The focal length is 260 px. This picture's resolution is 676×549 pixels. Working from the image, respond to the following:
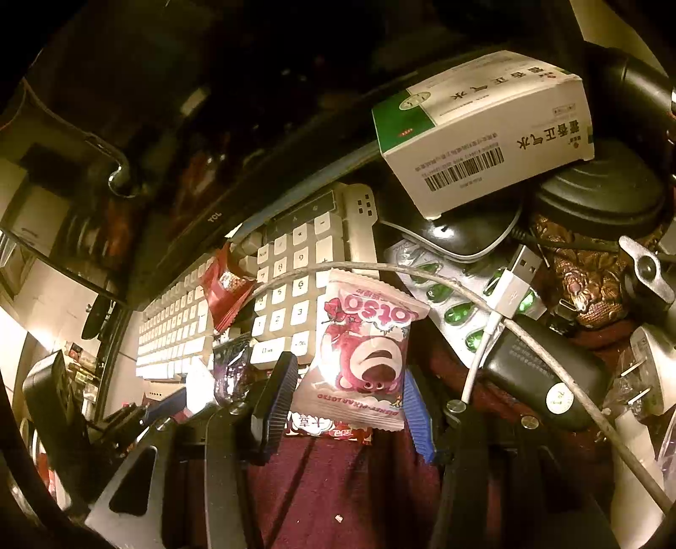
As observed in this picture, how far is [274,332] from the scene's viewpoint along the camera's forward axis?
0.16m

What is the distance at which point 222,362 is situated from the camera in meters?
0.17

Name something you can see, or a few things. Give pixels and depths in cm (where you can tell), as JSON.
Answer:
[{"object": "USB cable", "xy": [506, 291]}, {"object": "medicine box", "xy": [485, 131], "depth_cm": 7.5}, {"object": "pink Lotso bear packet", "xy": [363, 351], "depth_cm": 10.6}]

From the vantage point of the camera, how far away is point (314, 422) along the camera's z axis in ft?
0.41

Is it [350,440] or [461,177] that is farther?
[350,440]

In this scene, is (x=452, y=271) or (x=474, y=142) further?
(x=452, y=271)

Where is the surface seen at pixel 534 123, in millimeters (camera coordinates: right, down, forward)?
(74, -65, 65)

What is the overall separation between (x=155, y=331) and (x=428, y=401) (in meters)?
0.37

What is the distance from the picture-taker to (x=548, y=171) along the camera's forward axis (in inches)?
3.31

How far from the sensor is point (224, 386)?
0.16m

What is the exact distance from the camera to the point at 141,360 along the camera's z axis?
0.31 metres

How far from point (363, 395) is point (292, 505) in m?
0.09

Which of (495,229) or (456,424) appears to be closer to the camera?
(456,424)

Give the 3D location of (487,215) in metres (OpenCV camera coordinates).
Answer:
(0.071, -0.037, 0.112)

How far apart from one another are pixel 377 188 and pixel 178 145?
0.516 ft

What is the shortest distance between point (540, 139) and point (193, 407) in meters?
0.29

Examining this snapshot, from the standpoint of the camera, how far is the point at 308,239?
167 millimetres

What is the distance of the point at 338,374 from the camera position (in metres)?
0.10
